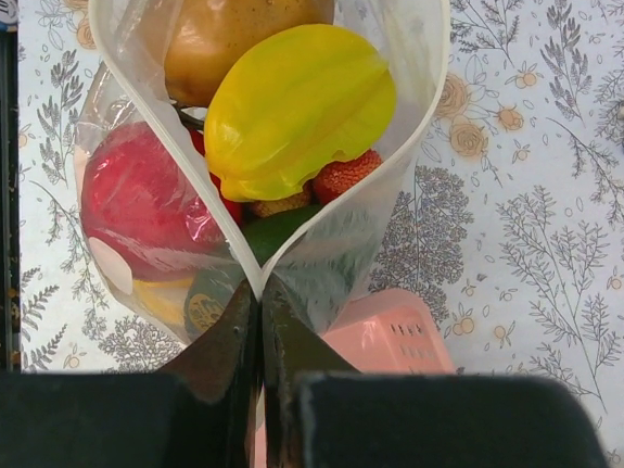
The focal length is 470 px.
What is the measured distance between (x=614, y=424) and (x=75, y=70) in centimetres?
48.1

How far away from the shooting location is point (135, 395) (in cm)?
3.2

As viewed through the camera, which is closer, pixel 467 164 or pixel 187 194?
pixel 187 194

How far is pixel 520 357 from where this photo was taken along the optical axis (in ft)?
1.166

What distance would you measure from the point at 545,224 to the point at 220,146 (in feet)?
0.971

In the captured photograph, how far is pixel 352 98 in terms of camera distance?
184 millimetres

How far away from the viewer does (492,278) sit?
14.27 inches

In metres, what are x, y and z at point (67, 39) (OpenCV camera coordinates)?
(-0.196, -0.156, 0.356)

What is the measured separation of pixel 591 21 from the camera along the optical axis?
15.96 inches

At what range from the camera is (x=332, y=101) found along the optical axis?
0.585 ft

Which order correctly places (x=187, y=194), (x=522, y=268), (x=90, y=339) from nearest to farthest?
1. (x=187, y=194)
2. (x=90, y=339)
3. (x=522, y=268)

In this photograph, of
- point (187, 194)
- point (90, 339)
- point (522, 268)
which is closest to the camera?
point (187, 194)

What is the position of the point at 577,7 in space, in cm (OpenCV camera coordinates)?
(21.7, -18.7, 40.6)

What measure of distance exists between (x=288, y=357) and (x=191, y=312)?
0.094 metres

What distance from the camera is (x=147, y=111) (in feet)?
0.500

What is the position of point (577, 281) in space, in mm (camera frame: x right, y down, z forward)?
(196, 36, 369)

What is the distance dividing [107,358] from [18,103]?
210 millimetres

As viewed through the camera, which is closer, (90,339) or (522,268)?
(90,339)

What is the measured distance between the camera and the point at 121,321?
0.328 meters

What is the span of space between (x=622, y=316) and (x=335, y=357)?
0.362 metres

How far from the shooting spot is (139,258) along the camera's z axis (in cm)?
16.8

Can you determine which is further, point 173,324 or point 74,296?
point 74,296
